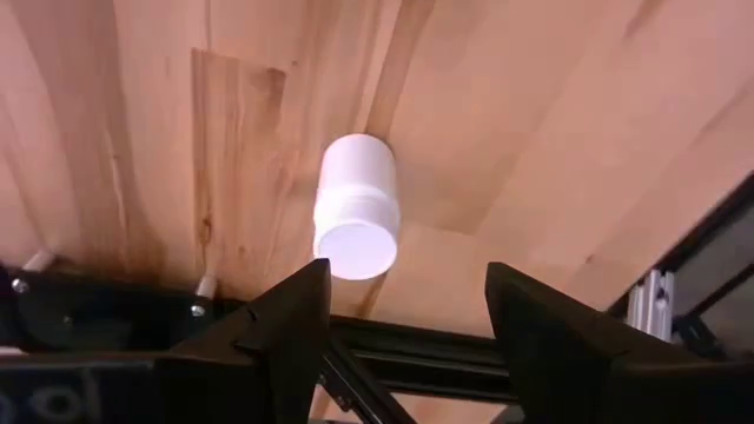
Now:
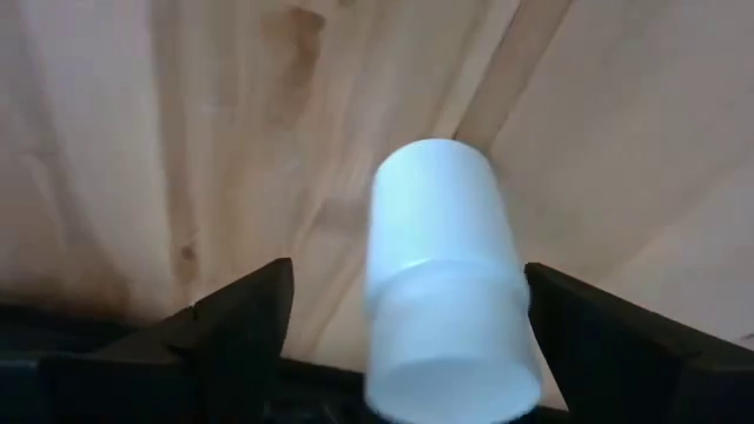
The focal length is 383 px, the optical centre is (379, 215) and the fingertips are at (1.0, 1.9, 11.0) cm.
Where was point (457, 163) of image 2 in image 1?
[363, 145]
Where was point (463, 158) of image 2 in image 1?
[368, 143]
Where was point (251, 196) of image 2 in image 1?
[248, 178]
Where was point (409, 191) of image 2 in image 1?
[337, 161]
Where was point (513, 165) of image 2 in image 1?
[403, 147]
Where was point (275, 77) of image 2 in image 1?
[260, 106]
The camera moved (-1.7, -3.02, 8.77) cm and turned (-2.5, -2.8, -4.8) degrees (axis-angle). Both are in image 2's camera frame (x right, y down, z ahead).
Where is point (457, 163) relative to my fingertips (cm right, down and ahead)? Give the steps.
Match in image 1: (363, 145)
Lens distortion: small
Without the rotation = (363, 145) rotated by (2.5, 2.8, 4.8) degrees = (388, 127)
Parallax in x = 388 - 457 = -69 px
Pixels from centre = 388 - 379 = 9 px
Depth = (focal length × move right - pixels from centre × move ahead) / parallax = (383 × (-1.7) - 9 × 8.77) / (-69) = (-651.1 - 78.93) / (-69) = -730.03 / (-69) = 10.6 cm
Right of the camera = (x - centre x) × depth / focal length = (457 - 379) × 10.6 / 383 = 2.2 cm
Down from the camera = (y - centre y) × depth / focal length = (163 - 215) × 10.6 / 383 = -1.4 cm
From the fingertips = (right, down, depth) - fingertips = (2.2, -1.4, 10.6) - (1.0, 1.9, 11.0) = (1.2, -3.3, -0.4) cm
Would the fingertips close on that exact spot? no
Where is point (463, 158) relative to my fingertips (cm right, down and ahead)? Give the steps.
Match in image 1: (368, 143)
Lens distortion: small
Without the rotation = (368, 143) rotated by (2.5, 2.8, 4.8) degrees = (394, 126)
Parallax in x = 394 - 463 = -69 px
Pixels from centre = 394 - 379 = 15 px
Depth = (focal length × move right - pixels from centre × move ahead) / parallax = (383 × (-1.7) - 15 × 8.77) / (-69) = (-651.1 - 131.55) / (-69) = -782.65 / (-69) = 11.3 cm
Right of the camera = (x - centre x) × depth / focal length = (463 - 379) × 11.3 / 383 = 2.5 cm
Down from the camera = (y - centre y) × depth / focal length = (158 - 215) × 11.3 / 383 = -1.7 cm
From the fingertips = (right, down, depth) - fingertips = (2.5, -1.7, 11.3) - (1.0, 1.9, 11.0) = (1.5, -3.6, 0.3) cm
Would the fingertips close on that exact spot? no
